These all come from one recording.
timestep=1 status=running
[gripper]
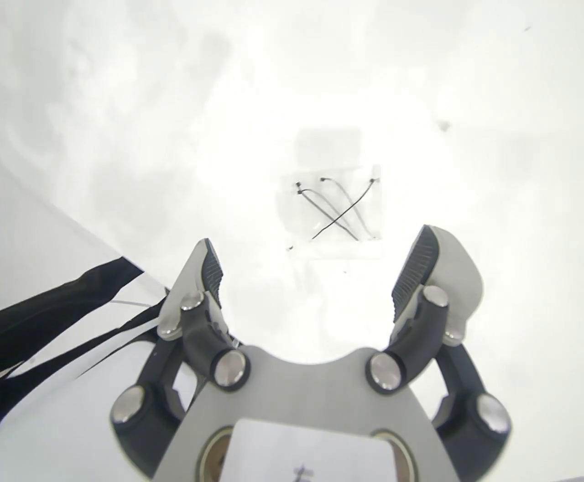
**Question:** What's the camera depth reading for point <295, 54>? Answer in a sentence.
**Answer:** The estimated depth of point <295, 54> from the camera is 0.198 m.

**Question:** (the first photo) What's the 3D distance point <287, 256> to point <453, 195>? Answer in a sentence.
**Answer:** A string stretched from point <287, 256> to point <453, 195> would measure 0.203 m.

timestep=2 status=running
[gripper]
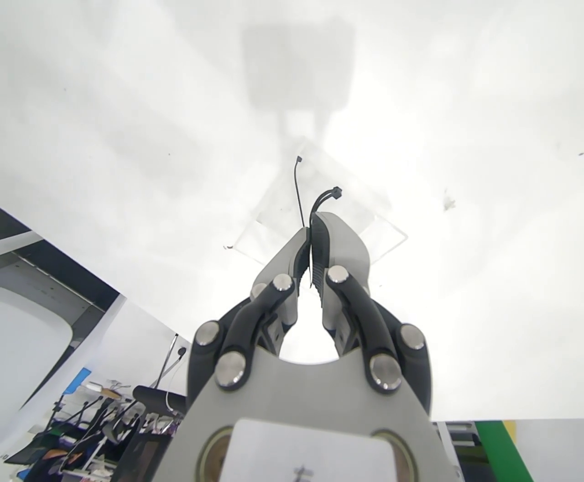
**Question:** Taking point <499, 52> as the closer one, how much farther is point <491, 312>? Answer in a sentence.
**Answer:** The front-to-back separation from point <499, 52> back to point <491, 312> is 0.108 m.

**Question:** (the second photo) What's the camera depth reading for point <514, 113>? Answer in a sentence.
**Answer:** From where the picture was taken, point <514, 113> is about 0.129 m away.

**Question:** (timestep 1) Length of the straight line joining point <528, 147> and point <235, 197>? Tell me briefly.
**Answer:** As the crow flies, point <528, 147> to point <235, 197> is 0.305 m.

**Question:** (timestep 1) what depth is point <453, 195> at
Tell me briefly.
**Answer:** In camera coordinates, point <453, 195> has a depth of 0.207 m.

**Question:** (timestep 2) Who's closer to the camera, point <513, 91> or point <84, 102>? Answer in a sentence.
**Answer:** Of point <513, 91> and point <84, 102>, nearest the camera position is point <513, 91>.

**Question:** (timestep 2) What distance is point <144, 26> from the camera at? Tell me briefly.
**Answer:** By my estimate, point <144, 26> is 0.127 m from the camera.

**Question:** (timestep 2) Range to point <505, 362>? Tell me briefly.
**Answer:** The photo places point <505, 362> at a depth of 0.266 m.

